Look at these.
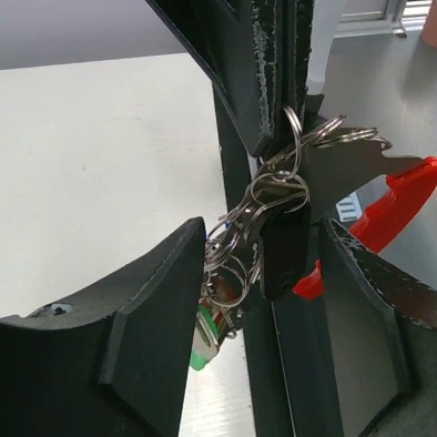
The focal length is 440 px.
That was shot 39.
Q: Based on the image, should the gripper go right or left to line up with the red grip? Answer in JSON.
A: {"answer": "right"}
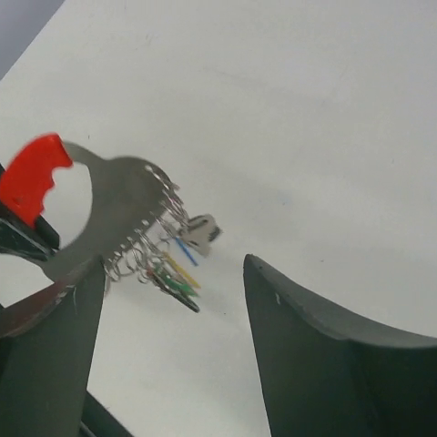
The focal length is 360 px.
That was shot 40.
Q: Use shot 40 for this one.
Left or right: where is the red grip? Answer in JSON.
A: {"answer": "left"}
